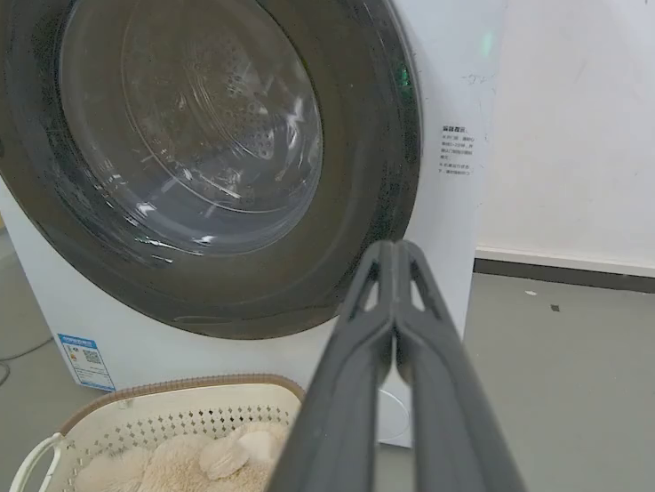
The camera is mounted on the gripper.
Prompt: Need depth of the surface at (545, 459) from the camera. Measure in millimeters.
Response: The depth is 606 mm.

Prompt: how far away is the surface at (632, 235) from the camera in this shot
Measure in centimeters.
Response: Its depth is about 84.1 cm.

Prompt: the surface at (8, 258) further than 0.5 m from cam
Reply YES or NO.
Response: YES

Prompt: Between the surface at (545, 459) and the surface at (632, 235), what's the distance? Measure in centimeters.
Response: I'd say 52.5 cm.

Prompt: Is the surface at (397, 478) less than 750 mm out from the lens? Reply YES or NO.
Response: YES

